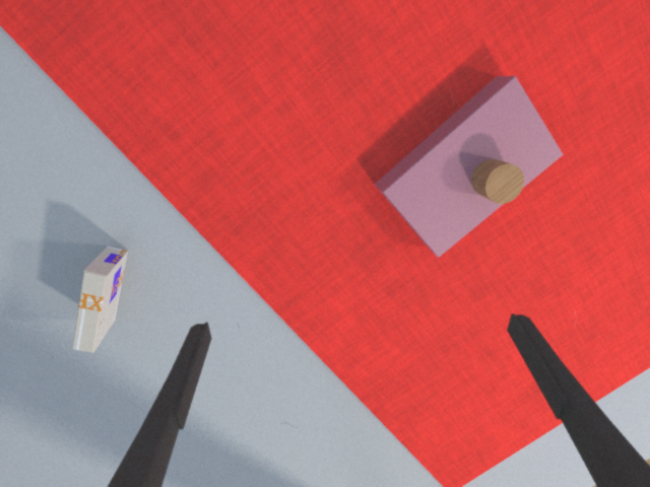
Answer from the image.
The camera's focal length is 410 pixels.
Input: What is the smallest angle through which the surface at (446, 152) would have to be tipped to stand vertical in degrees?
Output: 90
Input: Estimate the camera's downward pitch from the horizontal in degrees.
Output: 68
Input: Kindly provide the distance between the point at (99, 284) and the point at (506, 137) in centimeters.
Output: 25.5
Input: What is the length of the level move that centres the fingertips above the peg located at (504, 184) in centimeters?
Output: 11.4
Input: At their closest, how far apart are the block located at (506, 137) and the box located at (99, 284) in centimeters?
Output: 16.7
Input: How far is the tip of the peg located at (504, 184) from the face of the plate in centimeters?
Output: 1.8
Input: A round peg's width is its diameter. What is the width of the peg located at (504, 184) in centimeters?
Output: 2.4
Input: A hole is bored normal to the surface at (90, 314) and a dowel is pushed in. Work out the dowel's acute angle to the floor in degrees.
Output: 90
